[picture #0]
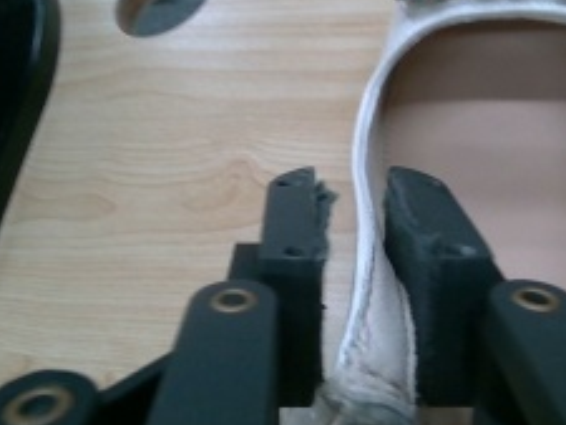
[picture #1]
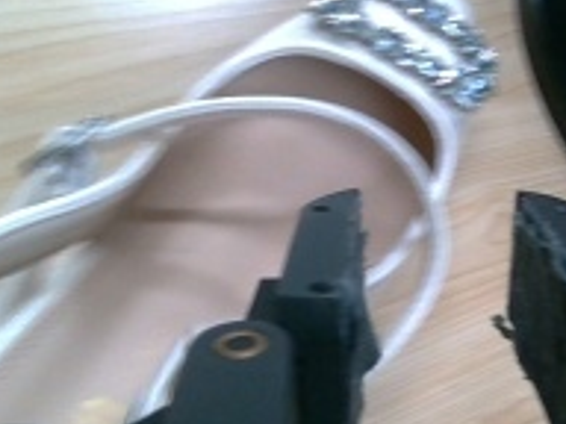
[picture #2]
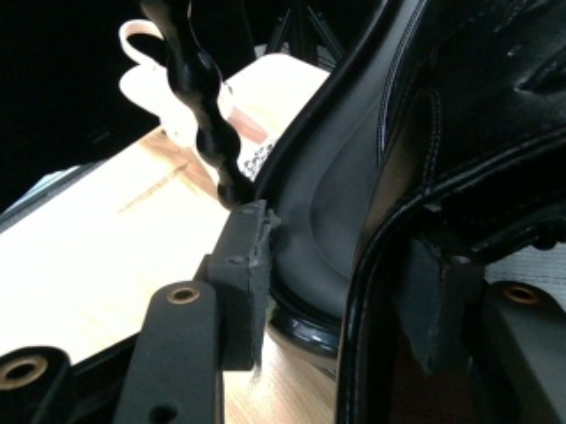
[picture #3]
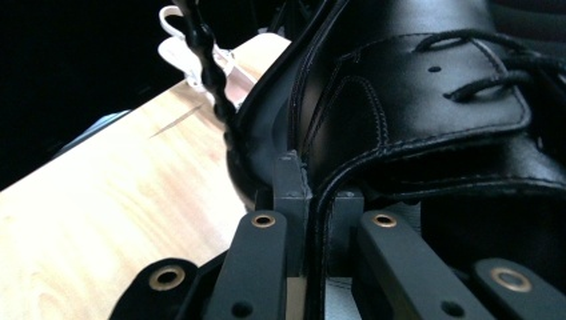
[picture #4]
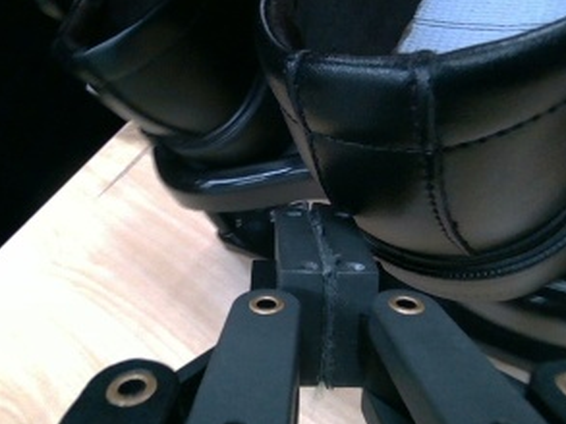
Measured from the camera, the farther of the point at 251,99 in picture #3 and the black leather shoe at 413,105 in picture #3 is the point at 251,99 in picture #3.
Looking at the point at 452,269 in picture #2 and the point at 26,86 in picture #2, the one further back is the point at 26,86 in picture #2.
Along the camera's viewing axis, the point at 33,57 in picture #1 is 20 cm out.
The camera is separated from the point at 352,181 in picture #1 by 21 cm.
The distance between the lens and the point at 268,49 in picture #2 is 131 cm.
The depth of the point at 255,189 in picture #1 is 20 cm.
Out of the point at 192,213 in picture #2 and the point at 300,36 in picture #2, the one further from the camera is the point at 300,36 in picture #2.
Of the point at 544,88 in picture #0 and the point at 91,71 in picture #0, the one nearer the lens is the point at 544,88 in picture #0.
